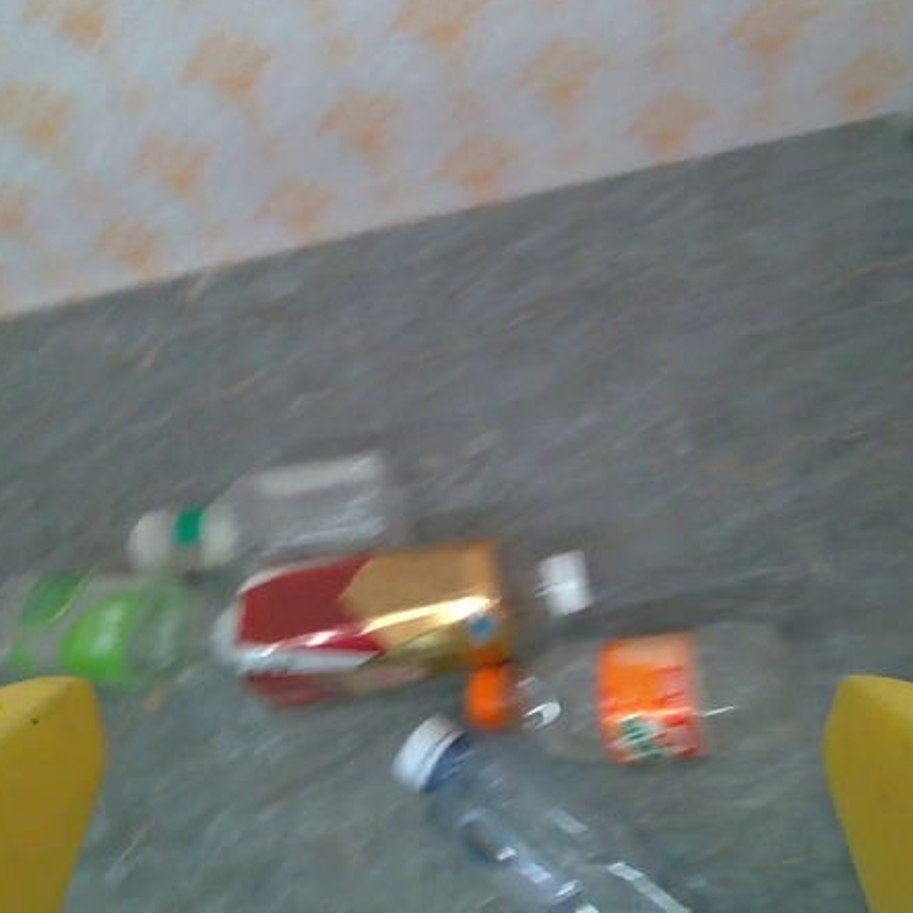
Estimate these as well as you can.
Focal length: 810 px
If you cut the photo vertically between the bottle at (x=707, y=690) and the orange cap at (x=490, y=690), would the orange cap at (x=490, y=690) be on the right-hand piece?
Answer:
No.
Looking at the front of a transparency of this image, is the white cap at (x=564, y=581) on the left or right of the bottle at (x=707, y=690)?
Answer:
Left.
